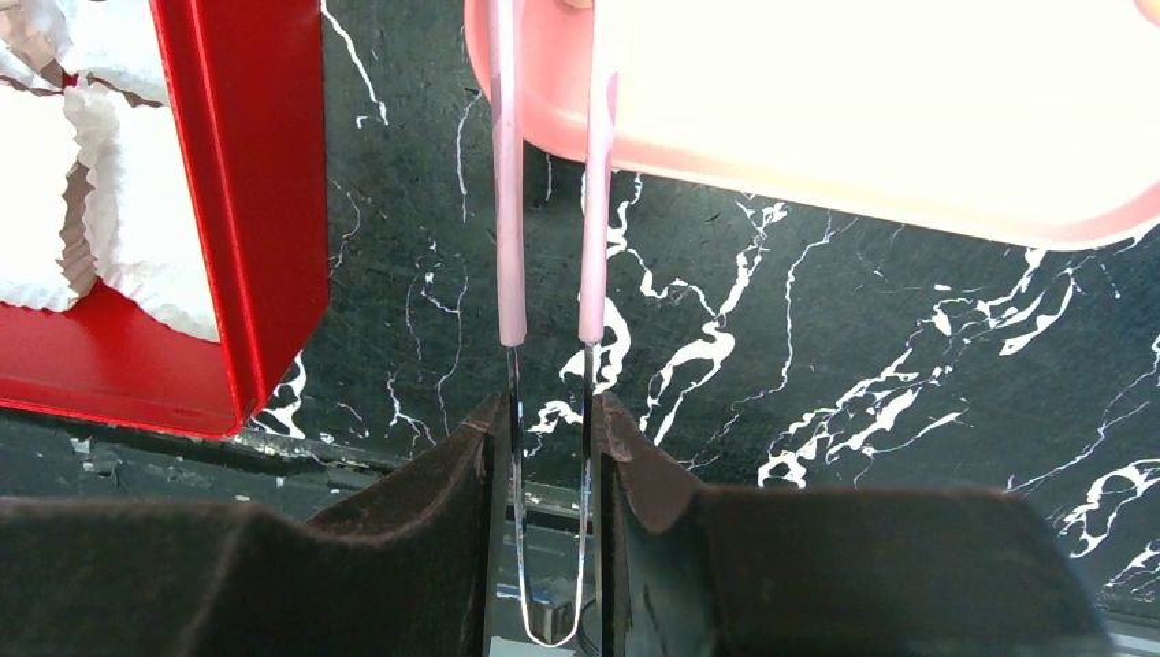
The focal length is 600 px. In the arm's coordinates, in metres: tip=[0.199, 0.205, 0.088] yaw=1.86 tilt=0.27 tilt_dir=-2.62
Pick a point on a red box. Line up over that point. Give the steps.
Red box: pixel (99, 366)
Going straight down, the gripper lands at: (569, 261)
Error right in the image ≈ -0.150 m
Error up in the image ≈ -0.017 m
Image right, in the arm's axes = (cos(yaw), sin(yaw)) = (cos(1.86), sin(1.86)) = (-0.285, 0.958)
Image up, in the arm's axes = (-sin(yaw), cos(yaw)) = (-0.958, -0.285)
Move = error right × image right + error up × image up = -0.150 × (-0.285, 0.958) + (-0.017) × (-0.958, -0.285) = (0.059, -0.139) m
New position = tip + move = (0.199, 0.205) + (0.059, -0.139) = (0.258, 0.066) m
Length of the move = √(0.059² + (-0.139)²) = 0.151 m
Lined up before the move (within 0.02 m)? 0.151 ≥ 0.02, so no
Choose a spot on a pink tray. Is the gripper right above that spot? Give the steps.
Pink tray: pixel (956, 117)
Going straight down, the gripper lands at: (569, 261)
Error right in the image ≈ 0.116 m
Error up in the image ≈ 0.053 m
Image right, in the arm's axes = (cos(yaw), sin(yaw)) = (cos(1.86), sin(1.86)) = (-0.285, 0.958)
Image up, in the arm's axes = (-sin(yaw), cos(yaw)) = (-0.958, -0.285)
Move = error right × image right + error up × image up = 0.116 × (-0.285, 0.958) + 0.053 × (-0.958, -0.285) = (-0.084, 0.096) m
New position = tip + move = (0.199, 0.205) + (-0.084, 0.096) = (0.115, 0.301) m
Length of the move = √((-0.084)² + 0.096²) = 0.128 m
Lined up (within 0.02 m)? 0.128 ≥ 0.02, so no
